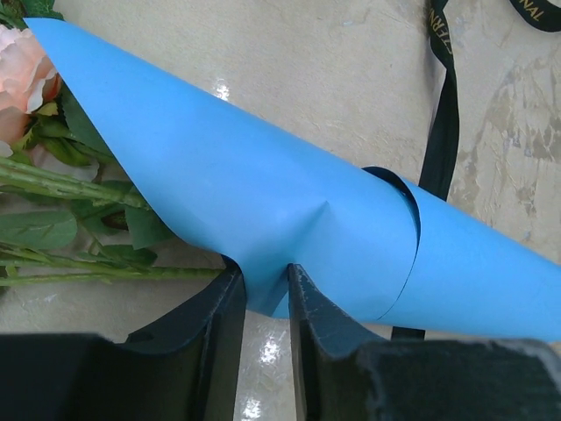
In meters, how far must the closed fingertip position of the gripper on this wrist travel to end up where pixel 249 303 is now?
0.020

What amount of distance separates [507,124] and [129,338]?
345 millimetres

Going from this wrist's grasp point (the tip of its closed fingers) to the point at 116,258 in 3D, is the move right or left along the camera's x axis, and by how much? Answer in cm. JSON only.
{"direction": "left", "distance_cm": 7.6}

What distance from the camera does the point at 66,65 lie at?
0.115 metres

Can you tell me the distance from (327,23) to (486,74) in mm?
156

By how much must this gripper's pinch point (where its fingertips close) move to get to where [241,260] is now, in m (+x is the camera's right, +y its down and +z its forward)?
(-0.010, -0.006, -0.013)

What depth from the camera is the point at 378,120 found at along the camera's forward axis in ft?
0.860

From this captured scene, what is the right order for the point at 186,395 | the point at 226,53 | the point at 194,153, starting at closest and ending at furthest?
1. the point at 186,395
2. the point at 194,153
3. the point at 226,53

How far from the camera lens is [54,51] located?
116 mm

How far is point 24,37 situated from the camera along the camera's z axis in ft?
0.455

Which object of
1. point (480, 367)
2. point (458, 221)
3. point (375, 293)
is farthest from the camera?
point (458, 221)

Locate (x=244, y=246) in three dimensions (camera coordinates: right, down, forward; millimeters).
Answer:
(-16, 13, 133)

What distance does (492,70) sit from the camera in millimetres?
305

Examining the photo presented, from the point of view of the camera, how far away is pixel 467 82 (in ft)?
0.966

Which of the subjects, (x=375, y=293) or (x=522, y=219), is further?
(x=522, y=219)

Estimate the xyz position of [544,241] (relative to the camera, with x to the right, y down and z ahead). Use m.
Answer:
(0.233, 0.025, 0.305)

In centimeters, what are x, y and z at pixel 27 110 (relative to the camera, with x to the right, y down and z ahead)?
(-10.7, -4.3, 14.0)

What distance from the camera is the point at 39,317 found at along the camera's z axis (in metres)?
0.182

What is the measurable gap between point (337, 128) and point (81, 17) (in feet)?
0.578

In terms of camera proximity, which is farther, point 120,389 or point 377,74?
point 377,74

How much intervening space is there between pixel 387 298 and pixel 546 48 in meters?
0.325

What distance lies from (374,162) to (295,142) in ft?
0.405

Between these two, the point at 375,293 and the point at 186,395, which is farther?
the point at 375,293

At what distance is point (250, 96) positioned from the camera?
0.762 ft

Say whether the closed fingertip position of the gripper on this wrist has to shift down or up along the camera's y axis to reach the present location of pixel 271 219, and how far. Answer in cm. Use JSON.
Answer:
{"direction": "up", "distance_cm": 2.2}

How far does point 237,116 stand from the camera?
0.136 m

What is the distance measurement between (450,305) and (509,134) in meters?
0.195
